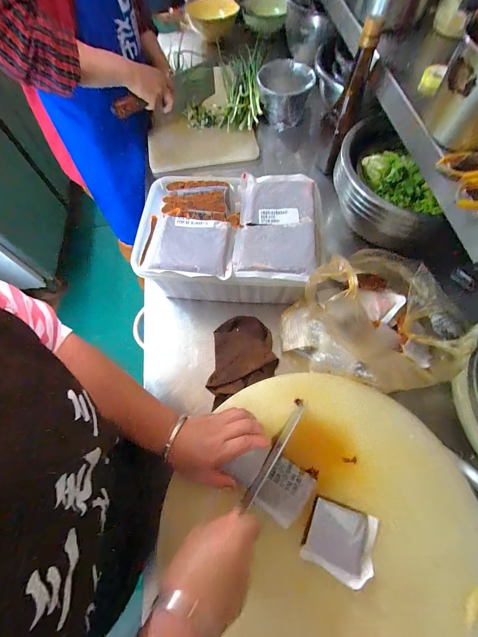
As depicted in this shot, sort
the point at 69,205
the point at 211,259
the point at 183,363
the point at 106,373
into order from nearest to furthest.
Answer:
1. the point at 106,373
2. the point at 211,259
3. the point at 183,363
4. the point at 69,205

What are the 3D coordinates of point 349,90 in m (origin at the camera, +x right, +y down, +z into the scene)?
(0.230, -0.475, 0.548)

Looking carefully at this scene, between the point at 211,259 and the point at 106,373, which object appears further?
the point at 211,259

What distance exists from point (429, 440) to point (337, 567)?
8.03 inches

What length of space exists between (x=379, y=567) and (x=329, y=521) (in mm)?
85

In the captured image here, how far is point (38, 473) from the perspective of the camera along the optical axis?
192 mm

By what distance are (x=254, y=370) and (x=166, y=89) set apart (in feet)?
2.303

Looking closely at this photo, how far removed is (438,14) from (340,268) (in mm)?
610

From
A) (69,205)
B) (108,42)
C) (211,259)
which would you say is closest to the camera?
(211,259)

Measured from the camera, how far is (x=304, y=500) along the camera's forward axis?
1.114 feet

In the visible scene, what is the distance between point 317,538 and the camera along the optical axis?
325 mm

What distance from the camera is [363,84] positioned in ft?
1.833

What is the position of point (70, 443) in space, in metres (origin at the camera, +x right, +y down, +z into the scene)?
(-0.133, 0.099, 0.208)

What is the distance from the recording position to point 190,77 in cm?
77.6

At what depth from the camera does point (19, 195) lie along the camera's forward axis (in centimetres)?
149.1

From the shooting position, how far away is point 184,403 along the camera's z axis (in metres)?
0.472

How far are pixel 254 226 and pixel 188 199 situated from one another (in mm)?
155

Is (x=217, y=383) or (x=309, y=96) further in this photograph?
(x=309, y=96)

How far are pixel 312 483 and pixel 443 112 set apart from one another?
54.5 centimetres

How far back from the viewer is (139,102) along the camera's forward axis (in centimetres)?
64.5

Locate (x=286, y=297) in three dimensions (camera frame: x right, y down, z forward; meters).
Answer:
(0.096, -0.043, 0.533)

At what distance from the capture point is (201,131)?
77.4 cm
